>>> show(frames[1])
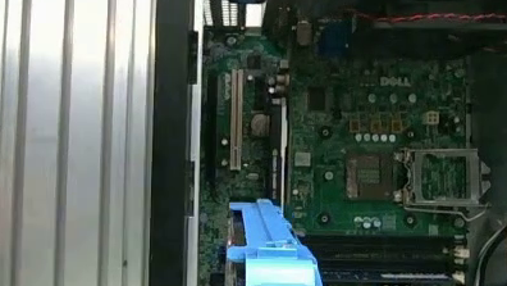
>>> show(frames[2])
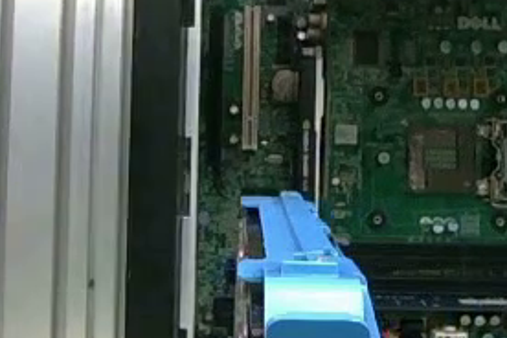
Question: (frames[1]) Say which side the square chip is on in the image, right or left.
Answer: right

